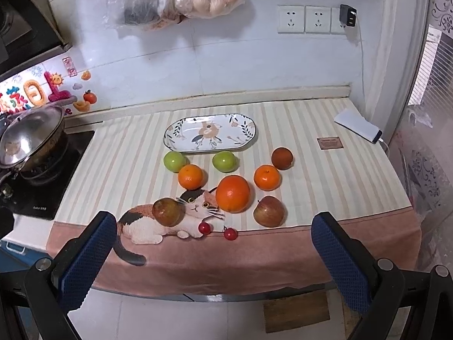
- Scanning upward from the bottom edge of the image, which of the brown fruit at (282, 157) or the wooden block at (295, 309) do you hit first?
- the wooden block
- On a mirror-reversed display of this view, which side of the lidded wok at (29, 136) would the wooden block at (295, 309) show up on, left or right?
- left
- Does moving the white power bank at (357, 125) leftward, as the camera sees it, eat into the gap between it and the biggest at (232, 193)?
- yes
- Poking the wooden block at (295, 309) so it moves toward the image's vertical centre line: left or right side?
- right
- If a scanner moves across this frame right to left, which of the brown fruit at (282, 157) or the white power bank at (357, 125) gets scanned earlier?
- the white power bank
